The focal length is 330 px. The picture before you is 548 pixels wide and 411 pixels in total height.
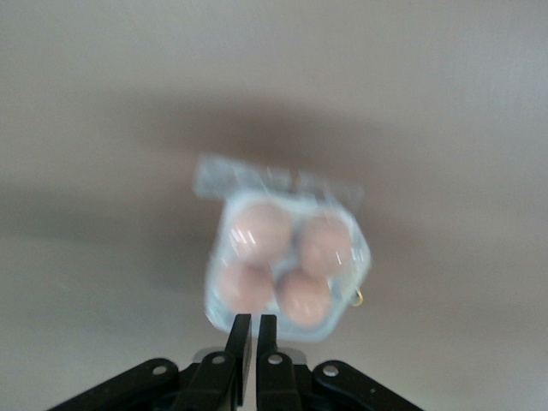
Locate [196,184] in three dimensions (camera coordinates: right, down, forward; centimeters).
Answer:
(-6.0, -1.9, 24.9)

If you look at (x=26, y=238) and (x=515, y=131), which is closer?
(x=26, y=238)

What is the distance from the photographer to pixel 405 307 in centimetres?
34.8

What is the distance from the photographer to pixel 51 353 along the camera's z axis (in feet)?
0.987

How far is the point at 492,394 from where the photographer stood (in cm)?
45.1

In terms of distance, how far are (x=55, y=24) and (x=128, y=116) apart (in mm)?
61

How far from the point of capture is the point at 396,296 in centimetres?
33.9

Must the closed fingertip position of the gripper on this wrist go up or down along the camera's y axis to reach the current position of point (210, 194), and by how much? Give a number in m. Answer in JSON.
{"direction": "up", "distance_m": 0.073}

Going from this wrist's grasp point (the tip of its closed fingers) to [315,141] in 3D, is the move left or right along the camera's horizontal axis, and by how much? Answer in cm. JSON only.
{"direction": "right", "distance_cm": 3.9}

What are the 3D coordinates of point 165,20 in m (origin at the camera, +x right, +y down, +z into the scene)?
(-0.067, -0.113, 0.198)

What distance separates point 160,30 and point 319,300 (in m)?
0.209

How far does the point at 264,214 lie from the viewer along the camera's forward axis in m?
0.225

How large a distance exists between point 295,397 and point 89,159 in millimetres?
210

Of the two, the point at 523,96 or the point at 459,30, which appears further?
the point at 523,96

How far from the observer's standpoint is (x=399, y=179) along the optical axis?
0.904ft

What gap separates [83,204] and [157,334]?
14.4 centimetres

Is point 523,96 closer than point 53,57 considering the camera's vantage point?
No

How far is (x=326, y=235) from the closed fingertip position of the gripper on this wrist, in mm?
99

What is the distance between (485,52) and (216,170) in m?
0.214

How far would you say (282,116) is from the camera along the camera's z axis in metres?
0.236

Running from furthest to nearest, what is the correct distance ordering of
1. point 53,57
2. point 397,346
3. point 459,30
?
point 397,346
point 459,30
point 53,57

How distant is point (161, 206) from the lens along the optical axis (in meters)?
0.253

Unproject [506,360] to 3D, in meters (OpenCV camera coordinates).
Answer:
(0.292, 0.192, 0.418)

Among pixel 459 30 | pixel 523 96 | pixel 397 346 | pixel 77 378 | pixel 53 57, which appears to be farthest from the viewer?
pixel 397 346

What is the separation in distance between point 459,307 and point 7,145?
1.413 ft

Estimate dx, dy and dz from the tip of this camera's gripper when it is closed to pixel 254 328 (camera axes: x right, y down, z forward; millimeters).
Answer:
(-6, 27, 84)

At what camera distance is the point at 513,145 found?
0.279 metres
